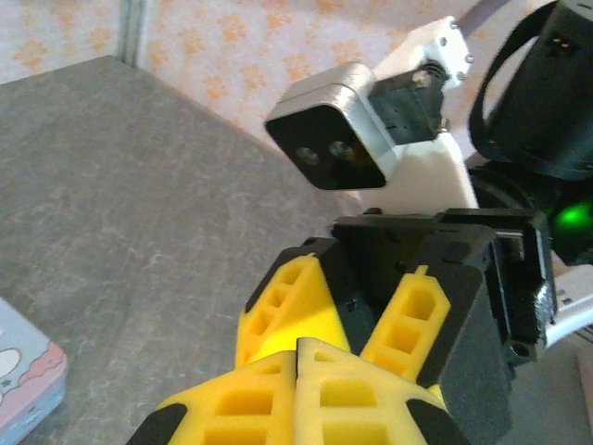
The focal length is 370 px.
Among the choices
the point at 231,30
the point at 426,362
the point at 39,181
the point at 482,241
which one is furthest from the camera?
the point at 231,30

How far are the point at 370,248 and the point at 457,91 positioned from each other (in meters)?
0.53

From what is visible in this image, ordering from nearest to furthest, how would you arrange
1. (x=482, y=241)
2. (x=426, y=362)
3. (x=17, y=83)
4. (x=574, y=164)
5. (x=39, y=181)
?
(x=426, y=362) → (x=482, y=241) → (x=574, y=164) → (x=39, y=181) → (x=17, y=83)

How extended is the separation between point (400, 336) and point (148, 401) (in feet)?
1.10

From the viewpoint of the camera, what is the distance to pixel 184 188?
571 millimetres

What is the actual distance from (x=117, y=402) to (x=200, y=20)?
649mm

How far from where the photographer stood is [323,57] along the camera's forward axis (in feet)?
2.10

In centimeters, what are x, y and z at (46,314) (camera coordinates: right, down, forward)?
(-25.2, 9.4, 37.0)

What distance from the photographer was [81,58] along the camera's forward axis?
2.223 ft

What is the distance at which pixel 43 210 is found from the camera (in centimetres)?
44.6

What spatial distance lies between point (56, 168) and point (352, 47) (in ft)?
1.62

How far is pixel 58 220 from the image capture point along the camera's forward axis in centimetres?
44.7

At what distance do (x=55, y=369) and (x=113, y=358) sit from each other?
0.09 meters

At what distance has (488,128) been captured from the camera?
0.18 metres

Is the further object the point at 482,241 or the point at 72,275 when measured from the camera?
the point at 72,275

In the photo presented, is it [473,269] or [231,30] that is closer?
[473,269]

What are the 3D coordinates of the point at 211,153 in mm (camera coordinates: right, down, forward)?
(-144, -126, 655)

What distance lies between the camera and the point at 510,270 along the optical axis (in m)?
0.13

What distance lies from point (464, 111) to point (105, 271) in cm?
58.0

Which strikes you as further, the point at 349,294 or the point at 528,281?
the point at 349,294

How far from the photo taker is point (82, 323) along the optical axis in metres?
0.38

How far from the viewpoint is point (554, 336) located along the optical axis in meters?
0.38

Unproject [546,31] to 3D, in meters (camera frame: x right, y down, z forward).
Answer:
(0.103, -0.078, 0.147)
